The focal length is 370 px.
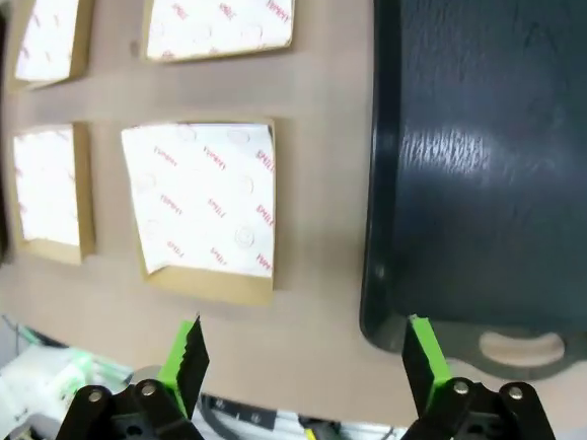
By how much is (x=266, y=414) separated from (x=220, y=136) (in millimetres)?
436

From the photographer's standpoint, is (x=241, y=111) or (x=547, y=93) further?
(x=241, y=111)

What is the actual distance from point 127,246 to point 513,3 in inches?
16.11

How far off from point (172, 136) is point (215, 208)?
71 mm

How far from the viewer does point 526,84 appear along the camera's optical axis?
220mm

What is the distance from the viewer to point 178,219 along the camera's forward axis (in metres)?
0.322

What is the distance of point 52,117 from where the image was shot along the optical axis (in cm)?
34.5

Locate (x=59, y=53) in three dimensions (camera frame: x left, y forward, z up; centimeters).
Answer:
(25.9, 32.0, 18.5)

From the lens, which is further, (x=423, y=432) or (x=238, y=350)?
(x=238, y=350)

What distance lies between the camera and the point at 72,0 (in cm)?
30.1

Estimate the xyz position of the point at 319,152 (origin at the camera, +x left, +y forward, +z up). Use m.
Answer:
(-0.020, 0.277, 0.051)

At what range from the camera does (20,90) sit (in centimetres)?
33.7

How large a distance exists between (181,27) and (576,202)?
35.4 cm

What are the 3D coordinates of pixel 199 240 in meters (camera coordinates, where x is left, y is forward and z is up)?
(0.085, 0.323, -0.018)

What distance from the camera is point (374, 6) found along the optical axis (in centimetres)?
22.2

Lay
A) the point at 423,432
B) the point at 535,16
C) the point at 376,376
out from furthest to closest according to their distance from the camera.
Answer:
the point at 376,376
the point at 535,16
the point at 423,432

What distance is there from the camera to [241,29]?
0.872ft

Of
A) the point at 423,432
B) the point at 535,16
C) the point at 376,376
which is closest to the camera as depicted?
the point at 423,432

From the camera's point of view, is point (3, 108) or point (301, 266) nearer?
point (301, 266)

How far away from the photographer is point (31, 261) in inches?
16.06

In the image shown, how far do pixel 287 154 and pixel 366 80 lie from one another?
0.083 meters

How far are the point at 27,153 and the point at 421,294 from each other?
1.470ft

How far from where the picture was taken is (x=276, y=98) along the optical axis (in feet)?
0.908
